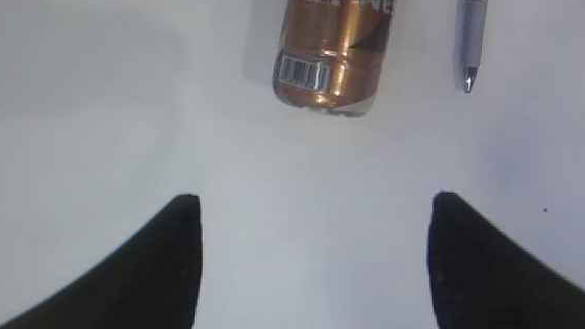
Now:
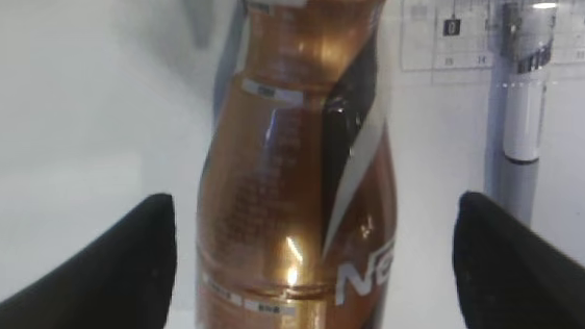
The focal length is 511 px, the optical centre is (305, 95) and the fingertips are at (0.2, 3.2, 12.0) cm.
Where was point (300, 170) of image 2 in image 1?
out of view
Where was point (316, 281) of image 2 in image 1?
out of view
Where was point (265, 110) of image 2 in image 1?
out of view
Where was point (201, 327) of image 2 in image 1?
[285, 33]
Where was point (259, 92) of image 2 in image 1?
out of view
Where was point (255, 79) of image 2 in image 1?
out of view
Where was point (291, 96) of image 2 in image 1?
out of view
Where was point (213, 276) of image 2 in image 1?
out of view
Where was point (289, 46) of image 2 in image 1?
out of view
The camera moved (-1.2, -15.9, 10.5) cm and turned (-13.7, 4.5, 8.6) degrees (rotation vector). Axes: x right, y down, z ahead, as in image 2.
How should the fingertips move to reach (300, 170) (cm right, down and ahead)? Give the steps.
Match in image 1: out of view, so can't triangulate
Estimated depth ≈ 12.3 cm
Right of the camera = (x − centre x) × depth / focal length = (300 − 305) × 12.3 / 511 = -0.1 cm
Down from the camera = (y − centre y) × depth / focal length = (170 − 95) × 12.3 / 511 = 1.8 cm
Offset = (right, down, depth) − fingertips = (-0.1, 1.8, 12.3) − (0.2, 3.2, 12.0) = (-0.3, -1.4, 0.3) cm
Is that point where the fingertips would close? maybe
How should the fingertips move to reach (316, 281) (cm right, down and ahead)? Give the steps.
Match in image 1: out of view, so can't triangulate
Estimated depth ≈ 12.8 cm
Right of the camera = (x − centre x) × depth / focal length = (316 − 305) × 12.8 / 511 = 0.3 cm
Down from the camera = (y − centre y) × depth / focal length = (281 − 95) × 12.8 / 511 = 4.7 cm
Offset = (right, down, depth) − fingertips = (0.3, 4.7, 12.8) − (0.2, 3.2, 12.0) = (0.1, 1.5, 0.8) cm
Is that point where the fingertips would close? maybe
